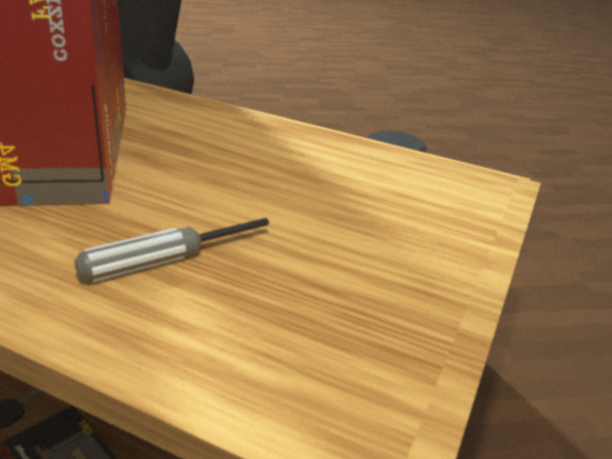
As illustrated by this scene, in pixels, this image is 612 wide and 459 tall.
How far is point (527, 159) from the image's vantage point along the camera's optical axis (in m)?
0.926

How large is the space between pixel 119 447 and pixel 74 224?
0.157 meters

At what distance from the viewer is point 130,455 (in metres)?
0.380

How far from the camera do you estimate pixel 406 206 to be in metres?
0.374

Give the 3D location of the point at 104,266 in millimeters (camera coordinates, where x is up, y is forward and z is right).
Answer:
(-17, 275, -93)

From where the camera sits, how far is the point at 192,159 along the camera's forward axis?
409 mm

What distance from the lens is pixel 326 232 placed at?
0.338 m

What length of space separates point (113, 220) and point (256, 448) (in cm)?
17.4

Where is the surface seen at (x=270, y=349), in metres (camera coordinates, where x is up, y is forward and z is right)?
(-0.051, 0.250, -0.015)

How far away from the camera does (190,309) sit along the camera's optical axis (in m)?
0.269

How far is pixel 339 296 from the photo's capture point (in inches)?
11.27

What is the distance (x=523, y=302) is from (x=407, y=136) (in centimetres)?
21.0

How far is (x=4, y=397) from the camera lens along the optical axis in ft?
1.356

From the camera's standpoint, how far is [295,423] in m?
0.217

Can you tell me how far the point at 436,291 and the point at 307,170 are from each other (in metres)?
0.150

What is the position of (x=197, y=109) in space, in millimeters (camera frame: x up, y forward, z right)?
(101, 496, -91)

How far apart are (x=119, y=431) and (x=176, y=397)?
0.201 meters

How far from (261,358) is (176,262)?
8.2 centimetres
